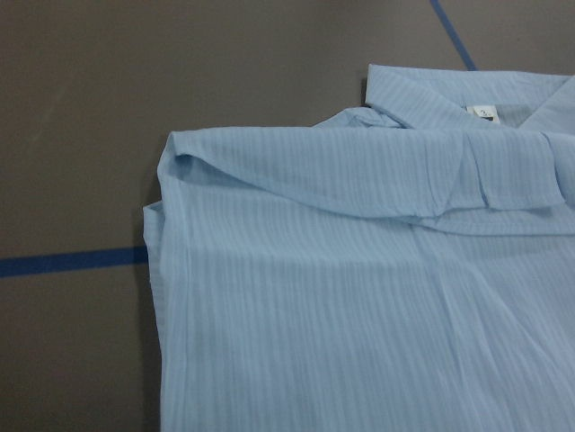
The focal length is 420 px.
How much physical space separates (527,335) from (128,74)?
0.972ft

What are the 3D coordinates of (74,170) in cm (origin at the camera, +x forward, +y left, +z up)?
(23.6, 12.1, 2.7)

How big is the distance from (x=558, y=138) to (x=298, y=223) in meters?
0.23

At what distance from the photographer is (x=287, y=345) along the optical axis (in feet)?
0.68

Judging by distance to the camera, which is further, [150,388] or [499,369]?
[499,369]

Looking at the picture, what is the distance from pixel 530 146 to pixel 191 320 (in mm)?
270

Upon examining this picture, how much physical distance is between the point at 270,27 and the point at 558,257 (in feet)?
0.87

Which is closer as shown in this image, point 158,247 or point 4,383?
point 4,383

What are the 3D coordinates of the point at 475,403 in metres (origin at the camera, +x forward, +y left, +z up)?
(0.215, -0.097, -0.095)

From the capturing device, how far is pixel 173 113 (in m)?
0.27

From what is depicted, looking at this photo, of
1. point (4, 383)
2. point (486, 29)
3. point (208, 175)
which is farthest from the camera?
point (486, 29)

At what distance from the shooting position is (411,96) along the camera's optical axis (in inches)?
12.50

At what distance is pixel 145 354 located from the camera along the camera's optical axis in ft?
0.64

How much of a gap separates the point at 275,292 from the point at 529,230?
0.18 metres

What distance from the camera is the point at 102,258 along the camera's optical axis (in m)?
0.21

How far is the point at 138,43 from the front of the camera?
0.962ft

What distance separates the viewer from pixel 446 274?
24.9 cm

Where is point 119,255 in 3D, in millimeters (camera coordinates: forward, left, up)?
(216, 87, -19)

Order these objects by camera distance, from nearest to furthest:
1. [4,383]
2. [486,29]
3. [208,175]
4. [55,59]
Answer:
1. [4,383]
2. [208,175]
3. [55,59]
4. [486,29]

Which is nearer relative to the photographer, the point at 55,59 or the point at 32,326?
the point at 32,326

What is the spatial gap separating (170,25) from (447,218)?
0.24 metres

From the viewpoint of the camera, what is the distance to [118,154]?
0.810 ft

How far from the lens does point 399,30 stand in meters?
0.36
